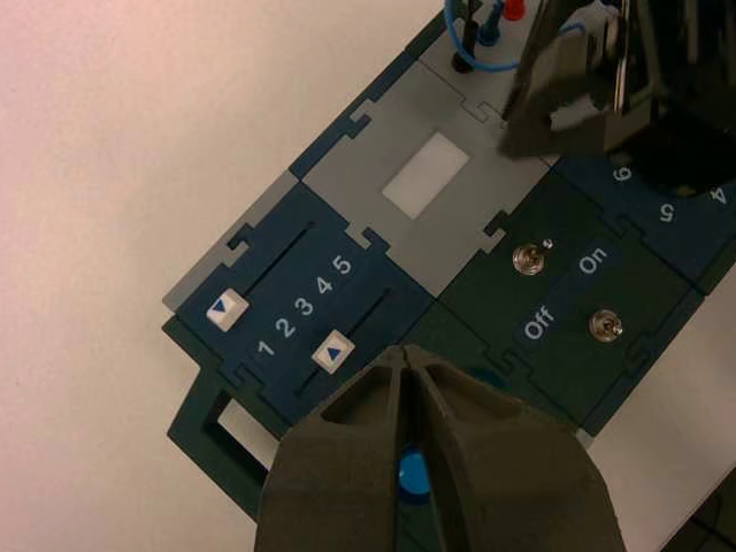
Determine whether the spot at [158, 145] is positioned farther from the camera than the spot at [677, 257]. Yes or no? yes
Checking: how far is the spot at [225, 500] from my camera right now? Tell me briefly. Approximately 13.7 in.
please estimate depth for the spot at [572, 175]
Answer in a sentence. It's roughly 11.1 in from the lens.
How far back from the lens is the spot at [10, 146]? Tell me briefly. 15.0 in or so.
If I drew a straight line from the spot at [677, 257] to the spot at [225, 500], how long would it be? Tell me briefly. Somewhere around 13.0 in.
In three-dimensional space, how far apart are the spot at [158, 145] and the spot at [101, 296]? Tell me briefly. Around 4.8 in.
